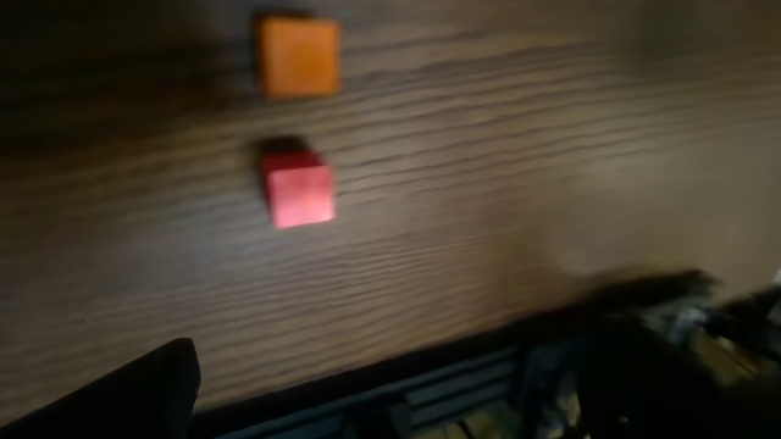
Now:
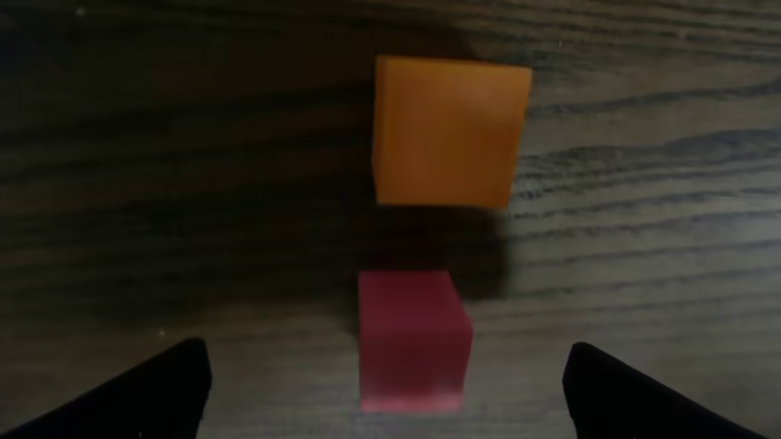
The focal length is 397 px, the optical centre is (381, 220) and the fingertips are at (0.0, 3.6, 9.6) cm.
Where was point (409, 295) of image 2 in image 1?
[294, 158]
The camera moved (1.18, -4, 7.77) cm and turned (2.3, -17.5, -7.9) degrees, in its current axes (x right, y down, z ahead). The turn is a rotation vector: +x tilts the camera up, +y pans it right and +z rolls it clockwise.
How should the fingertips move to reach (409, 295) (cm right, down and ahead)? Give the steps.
Match in image 1: (294, 158)
Lens distortion: small
Without the rotation = (294, 158) rotated by (-2.3, 17.5, 7.9) degrees = (425, 172)
Disparity in y = 172 − 295 = -123 px
Pixels from centre = 172 − 220 = -48 px
Depth = (focal length × move down − pixels from centre × move ahead) ÷ disparity = (397 × (-4) − (-48) × 7.77) ÷ (-123) = (-1588 − (-372.96)) ÷ (-123) = -1215.04 ÷ (-123) = 9.9 cm
Right of the camera = (x − centre x) × depth ÷ focal length = (409 − 381) × 9.9 ÷ 397 = 0.7 cm
Down from the camera = (y − centre y) × depth ÷ focal length = (295 − 220) × 9.9 ÷ 397 = 1.9 cm
Offset = (right, down, depth) − fingertips = (0.7, 1.9, 9.9) − (0.0, 3.6, 9.6) = (0.7, -1.7, 0.3) cm
Between the fingers? maybe
